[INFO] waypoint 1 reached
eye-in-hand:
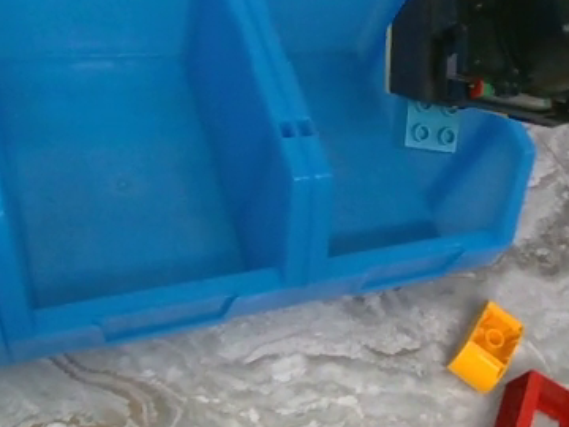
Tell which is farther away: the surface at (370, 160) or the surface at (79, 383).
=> The surface at (370, 160)
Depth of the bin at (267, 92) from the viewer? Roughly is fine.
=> 35 cm
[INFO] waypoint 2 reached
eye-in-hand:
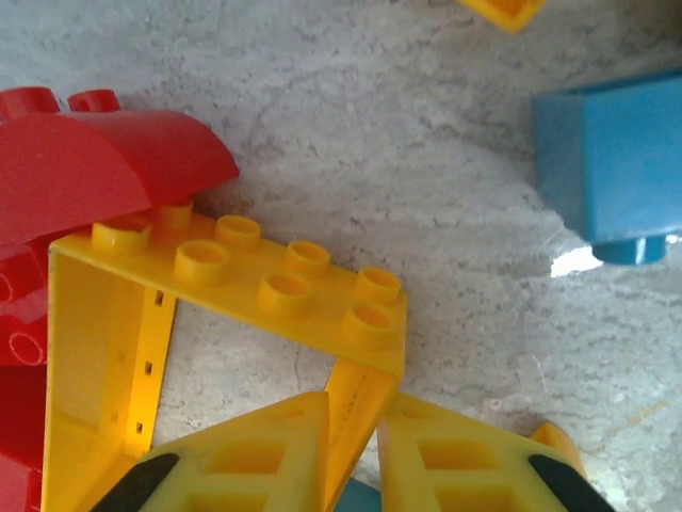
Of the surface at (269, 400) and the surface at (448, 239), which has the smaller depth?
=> The surface at (448, 239)
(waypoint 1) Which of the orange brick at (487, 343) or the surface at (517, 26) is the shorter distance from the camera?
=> The surface at (517, 26)
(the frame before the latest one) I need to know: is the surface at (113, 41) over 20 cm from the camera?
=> Yes
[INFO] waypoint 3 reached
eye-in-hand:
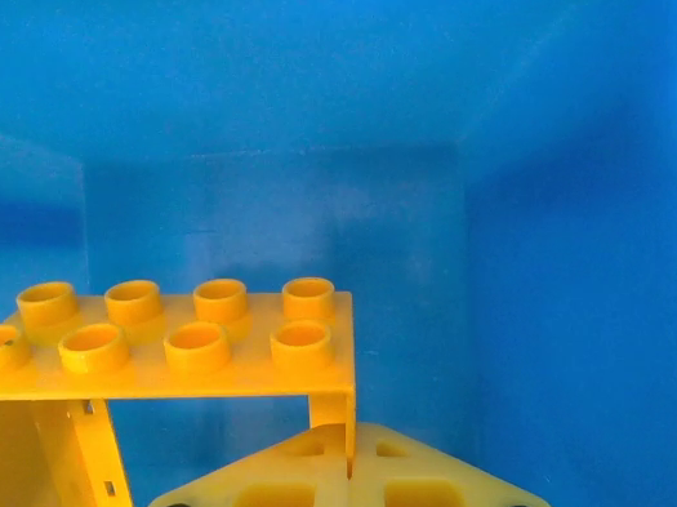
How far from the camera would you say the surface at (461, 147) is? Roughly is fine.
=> 15 cm
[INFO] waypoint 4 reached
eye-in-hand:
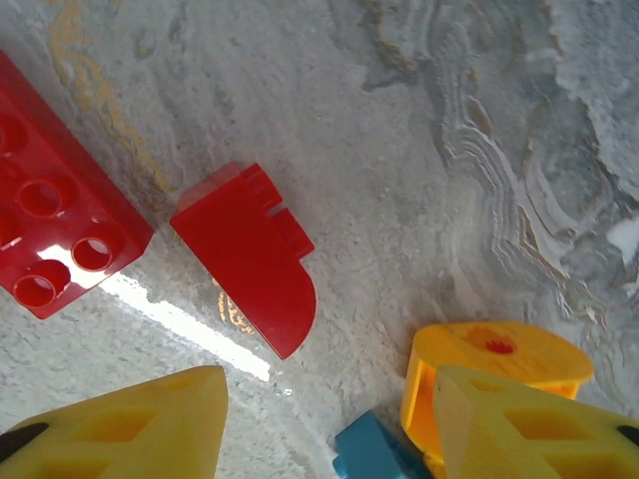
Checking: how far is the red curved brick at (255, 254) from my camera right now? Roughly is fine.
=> 9 cm
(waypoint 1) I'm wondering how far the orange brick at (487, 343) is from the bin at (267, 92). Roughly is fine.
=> 22 cm
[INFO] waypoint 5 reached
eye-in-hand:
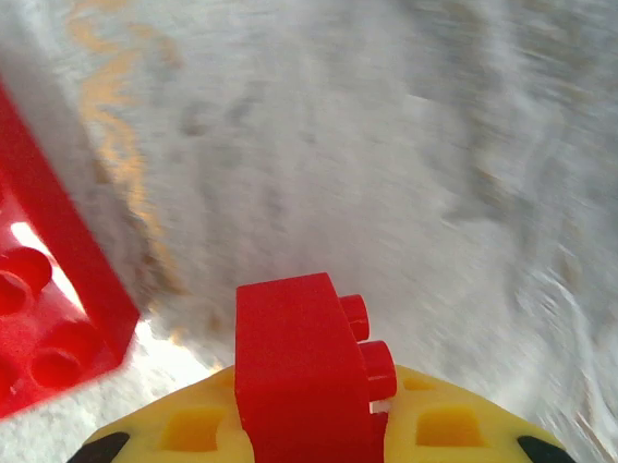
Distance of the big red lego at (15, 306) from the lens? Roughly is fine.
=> 7 cm
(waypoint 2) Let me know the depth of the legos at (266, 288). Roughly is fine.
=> 7 cm
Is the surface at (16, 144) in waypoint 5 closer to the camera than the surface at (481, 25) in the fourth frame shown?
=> Yes
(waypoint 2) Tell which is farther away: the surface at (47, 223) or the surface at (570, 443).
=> The surface at (570, 443)
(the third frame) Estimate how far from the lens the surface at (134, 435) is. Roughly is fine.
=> 16 cm
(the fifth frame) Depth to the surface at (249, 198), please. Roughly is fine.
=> 9 cm
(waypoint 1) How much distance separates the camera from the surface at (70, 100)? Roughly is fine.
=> 44 cm
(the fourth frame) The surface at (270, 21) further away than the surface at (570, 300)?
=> No
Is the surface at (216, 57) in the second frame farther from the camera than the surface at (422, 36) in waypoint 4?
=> No
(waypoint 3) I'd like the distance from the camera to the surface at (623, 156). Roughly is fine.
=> 7 cm
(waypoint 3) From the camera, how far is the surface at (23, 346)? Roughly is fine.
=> 8 cm
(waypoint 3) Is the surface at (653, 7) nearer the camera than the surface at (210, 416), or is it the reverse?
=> The surface at (653, 7)
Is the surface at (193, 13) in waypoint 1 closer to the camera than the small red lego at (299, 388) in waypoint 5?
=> No
